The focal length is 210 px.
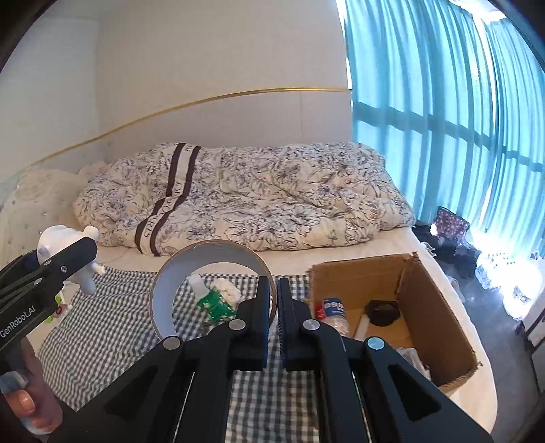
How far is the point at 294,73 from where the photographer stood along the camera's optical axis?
1040 mm

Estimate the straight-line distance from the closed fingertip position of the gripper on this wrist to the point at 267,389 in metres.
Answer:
0.312

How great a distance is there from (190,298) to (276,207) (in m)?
0.428

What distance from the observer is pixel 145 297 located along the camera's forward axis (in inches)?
20.78

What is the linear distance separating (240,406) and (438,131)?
6.376 feet

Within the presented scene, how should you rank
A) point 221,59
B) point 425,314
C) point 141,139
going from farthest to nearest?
1. point 141,139
2. point 221,59
3. point 425,314

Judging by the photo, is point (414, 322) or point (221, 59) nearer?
point (414, 322)

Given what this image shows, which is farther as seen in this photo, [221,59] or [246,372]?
[221,59]

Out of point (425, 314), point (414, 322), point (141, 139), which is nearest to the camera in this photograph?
point (425, 314)

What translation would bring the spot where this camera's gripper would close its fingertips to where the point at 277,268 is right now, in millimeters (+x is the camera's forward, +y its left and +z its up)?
(487, -15, -78)

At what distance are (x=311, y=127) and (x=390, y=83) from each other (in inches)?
27.66

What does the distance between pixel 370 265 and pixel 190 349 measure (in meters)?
0.378

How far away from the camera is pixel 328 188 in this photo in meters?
0.758

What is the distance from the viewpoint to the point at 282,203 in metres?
0.781

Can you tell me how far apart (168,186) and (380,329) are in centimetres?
101.9

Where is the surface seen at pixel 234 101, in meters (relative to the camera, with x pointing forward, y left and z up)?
(1.155, 0.242, 0.813)

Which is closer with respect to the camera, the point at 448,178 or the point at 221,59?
the point at 221,59

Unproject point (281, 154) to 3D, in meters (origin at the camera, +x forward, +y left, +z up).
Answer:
(0.932, -0.043, 0.344)

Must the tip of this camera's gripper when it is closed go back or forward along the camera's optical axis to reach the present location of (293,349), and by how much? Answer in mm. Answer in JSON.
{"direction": "back", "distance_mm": 59}

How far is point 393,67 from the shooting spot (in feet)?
3.107

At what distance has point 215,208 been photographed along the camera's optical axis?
0.860 m

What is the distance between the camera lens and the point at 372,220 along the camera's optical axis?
60.4 cm

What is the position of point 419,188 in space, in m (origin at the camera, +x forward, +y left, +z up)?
(1.391, -1.206, 0.334)

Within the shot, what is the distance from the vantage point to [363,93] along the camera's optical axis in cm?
110.3

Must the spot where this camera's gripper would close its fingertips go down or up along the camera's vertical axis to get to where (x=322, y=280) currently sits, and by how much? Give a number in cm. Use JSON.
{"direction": "down", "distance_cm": 6.3}

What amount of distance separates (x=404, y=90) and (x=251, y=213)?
138.0cm

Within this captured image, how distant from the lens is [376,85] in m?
1.050
